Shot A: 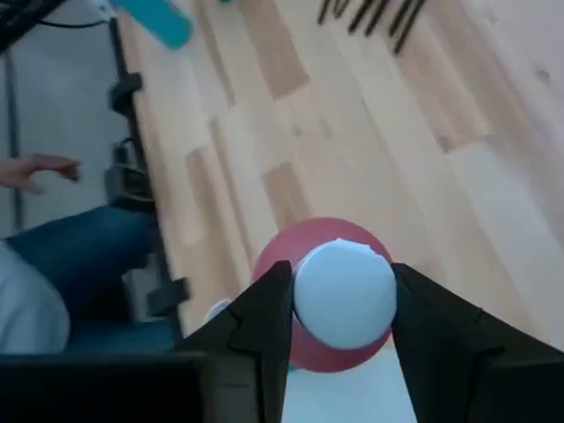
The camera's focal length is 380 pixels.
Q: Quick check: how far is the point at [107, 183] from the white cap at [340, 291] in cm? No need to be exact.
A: 42
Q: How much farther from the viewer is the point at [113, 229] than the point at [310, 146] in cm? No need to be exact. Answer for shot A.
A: 45
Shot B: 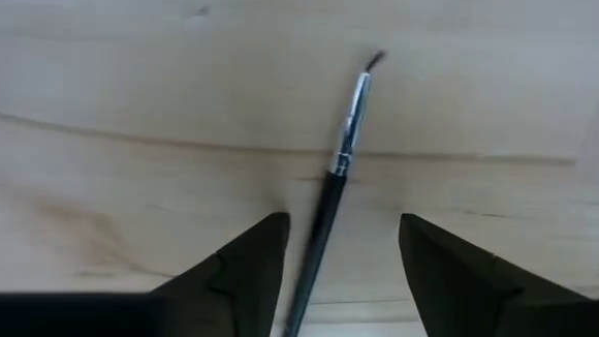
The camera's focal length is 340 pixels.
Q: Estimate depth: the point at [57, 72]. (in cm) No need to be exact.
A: 8
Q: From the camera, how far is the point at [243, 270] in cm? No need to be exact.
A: 7
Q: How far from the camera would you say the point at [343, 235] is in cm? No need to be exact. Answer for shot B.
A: 11
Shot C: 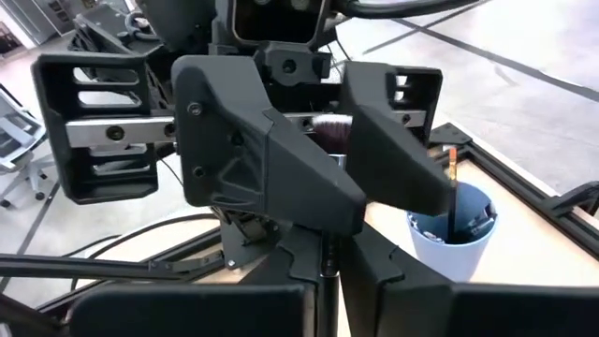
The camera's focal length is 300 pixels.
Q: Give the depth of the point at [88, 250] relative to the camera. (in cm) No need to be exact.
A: 59
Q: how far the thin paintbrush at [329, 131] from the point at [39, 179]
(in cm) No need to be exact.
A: 342
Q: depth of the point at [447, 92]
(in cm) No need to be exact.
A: 211
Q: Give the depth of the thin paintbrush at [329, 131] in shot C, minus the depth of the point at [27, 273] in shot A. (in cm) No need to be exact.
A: -61
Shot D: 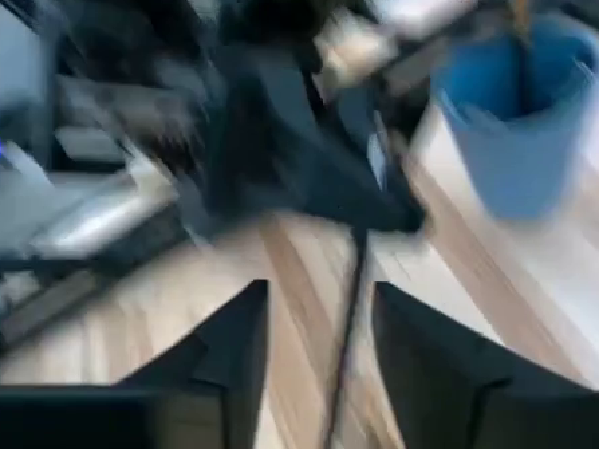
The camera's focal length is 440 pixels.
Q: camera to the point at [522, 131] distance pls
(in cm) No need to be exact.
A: 24
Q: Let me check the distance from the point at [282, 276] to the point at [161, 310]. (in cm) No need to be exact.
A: 14
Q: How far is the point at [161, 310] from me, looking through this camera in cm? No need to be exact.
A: 44
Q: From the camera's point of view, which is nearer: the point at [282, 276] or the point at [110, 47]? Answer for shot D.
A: point at [110, 47]
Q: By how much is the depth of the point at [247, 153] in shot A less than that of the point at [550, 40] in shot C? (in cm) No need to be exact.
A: 175
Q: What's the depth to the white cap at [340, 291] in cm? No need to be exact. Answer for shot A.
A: 9
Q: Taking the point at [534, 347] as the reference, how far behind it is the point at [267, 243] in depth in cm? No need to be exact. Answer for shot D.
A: 14
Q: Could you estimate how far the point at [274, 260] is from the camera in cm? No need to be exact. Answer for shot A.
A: 12
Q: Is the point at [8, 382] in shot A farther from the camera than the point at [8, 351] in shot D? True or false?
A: false
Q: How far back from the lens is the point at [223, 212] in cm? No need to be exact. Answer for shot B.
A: 10
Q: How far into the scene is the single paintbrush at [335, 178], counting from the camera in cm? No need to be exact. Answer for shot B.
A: 10
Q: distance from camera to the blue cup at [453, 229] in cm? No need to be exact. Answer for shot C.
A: 34
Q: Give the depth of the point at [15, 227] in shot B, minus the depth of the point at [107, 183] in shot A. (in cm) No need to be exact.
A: -35
